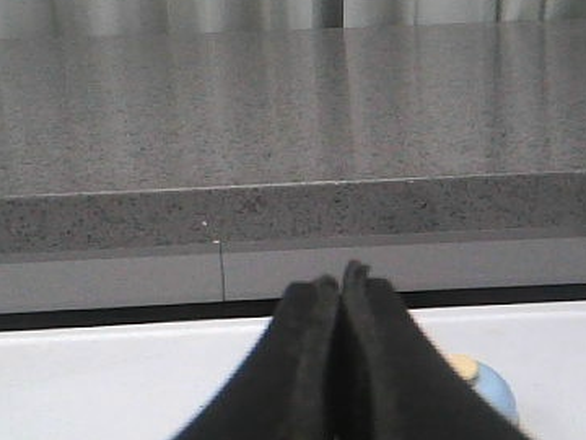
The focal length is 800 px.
**Depth of the point at [129, 41] from the viewer? Reply in plain English.**
Maybe 43.0 in.

**Depth of the point at [373, 318] from the viewer? Reply in plain English.**
Maybe 4.2 in.

**Depth of the point at [75, 173] from the viewer? Reply in plain English.**
Maybe 22.1 in.

